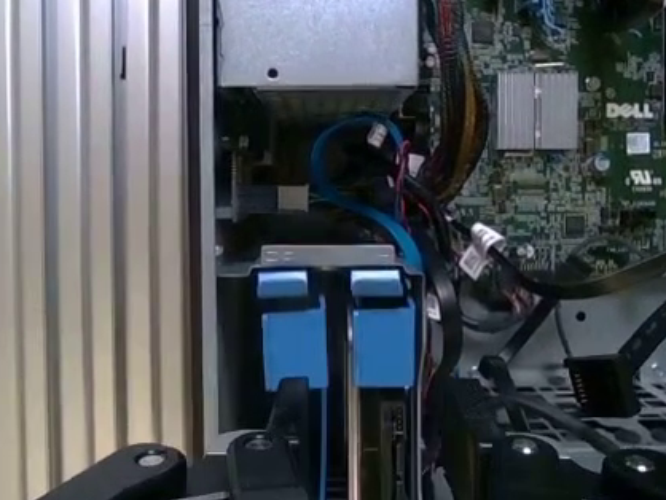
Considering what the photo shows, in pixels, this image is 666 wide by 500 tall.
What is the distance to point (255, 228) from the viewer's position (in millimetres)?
241

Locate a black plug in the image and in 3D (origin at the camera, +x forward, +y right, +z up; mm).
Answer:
[598, 384], at (154, 64, -32)

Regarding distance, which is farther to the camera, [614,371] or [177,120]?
[177,120]

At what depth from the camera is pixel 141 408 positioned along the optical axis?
36.7 centimetres

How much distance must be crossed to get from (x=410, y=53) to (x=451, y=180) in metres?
0.097

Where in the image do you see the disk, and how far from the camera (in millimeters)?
[386,448], 220 millimeters

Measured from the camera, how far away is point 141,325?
363mm

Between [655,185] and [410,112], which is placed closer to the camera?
[410,112]

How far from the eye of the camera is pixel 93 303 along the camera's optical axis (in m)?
0.360

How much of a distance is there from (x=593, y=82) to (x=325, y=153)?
0.546 ft

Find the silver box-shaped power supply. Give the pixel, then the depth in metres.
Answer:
[319,10], 0.190 metres

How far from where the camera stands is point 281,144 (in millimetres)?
269

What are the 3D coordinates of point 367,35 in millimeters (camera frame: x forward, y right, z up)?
(191, 11, 66)

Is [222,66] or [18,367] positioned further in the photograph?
[18,367]

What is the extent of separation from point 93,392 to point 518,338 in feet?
0.792

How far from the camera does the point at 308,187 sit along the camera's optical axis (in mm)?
263

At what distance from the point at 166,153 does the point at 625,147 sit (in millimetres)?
255

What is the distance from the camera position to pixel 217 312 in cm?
20.8

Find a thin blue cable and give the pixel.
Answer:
(319, 164)

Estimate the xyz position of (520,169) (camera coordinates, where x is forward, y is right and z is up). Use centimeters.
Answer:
(34.1, 10.2, 4.4)

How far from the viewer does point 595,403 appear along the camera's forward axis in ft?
0.507
